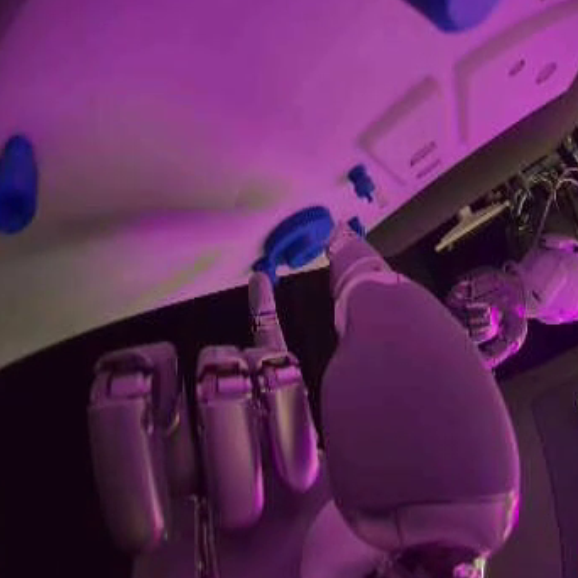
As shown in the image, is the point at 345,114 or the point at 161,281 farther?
the point at 161,281

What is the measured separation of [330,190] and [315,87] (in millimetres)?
86

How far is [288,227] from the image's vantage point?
16.2 cm

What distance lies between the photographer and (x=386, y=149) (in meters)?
0.124

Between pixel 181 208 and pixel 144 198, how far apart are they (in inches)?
0.80

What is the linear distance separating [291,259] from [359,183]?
70 millimetres

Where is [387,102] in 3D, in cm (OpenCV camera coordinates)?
(4.6, -7.7, 9.5)

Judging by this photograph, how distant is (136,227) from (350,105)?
0.102 meters

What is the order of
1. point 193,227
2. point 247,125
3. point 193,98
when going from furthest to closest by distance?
point 193,227
point 247,125
point 193,98

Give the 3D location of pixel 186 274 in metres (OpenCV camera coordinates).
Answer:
(-0.072, -0.009, 0.154)

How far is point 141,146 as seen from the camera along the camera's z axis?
0.188 ft

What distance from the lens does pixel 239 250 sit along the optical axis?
16.8 centimetres

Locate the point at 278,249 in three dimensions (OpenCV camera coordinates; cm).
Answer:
(-0.8, -2.4, 17.5)

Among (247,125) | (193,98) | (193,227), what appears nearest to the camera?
(193,98)

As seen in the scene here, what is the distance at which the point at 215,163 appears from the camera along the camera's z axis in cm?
8.3

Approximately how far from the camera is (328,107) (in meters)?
0.085

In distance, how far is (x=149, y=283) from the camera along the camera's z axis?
0.441 ft

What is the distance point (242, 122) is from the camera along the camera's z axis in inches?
2.86

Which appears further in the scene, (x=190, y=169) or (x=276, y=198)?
(x=276, y=198)

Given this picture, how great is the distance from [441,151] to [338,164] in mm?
101

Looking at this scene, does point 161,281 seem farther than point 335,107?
Yes

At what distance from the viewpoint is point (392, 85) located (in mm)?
84

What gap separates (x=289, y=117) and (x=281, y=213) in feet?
0.240
